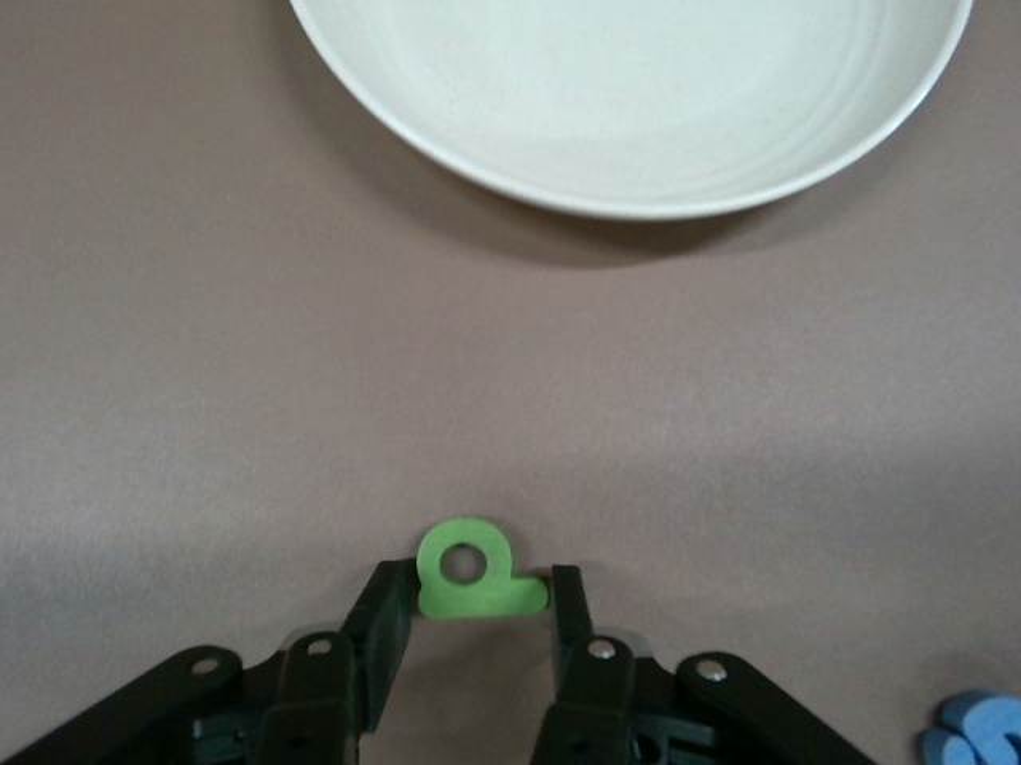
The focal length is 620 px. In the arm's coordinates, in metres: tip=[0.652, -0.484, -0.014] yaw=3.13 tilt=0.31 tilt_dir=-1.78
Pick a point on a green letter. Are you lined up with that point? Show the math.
Green letter: pixel (471, 576)
Going straight down, the gripper lands at: (476, 622)
Error right in the image ≈ -0.001 m
Error up in the image ≈ 0.012 m
Image right, in the arm's axes = (cos(yaw), sin(yaw)) = (cos(3.13), sin(3.13)) = (-1.000, 0.012)
Image up, in the arm's axes = (-sin(yaw), cos(yaw)) = (-0.012, -1.000)
Move = error right × image right + error up × image up = -0.001 × (-1.000, 0.012) + 0.012 × (-0.012, -1.000) = (0.001, -0.012) m
Goal = tip + move = (0.652, -0.484) + (0.001, -0.012) = (0.653, -0.496) m
Length of the move = √(0.001² + (-0.012)²) = 0.012 m
Lined up (within 0.02 m)? 0.012 < 0.02, so yes
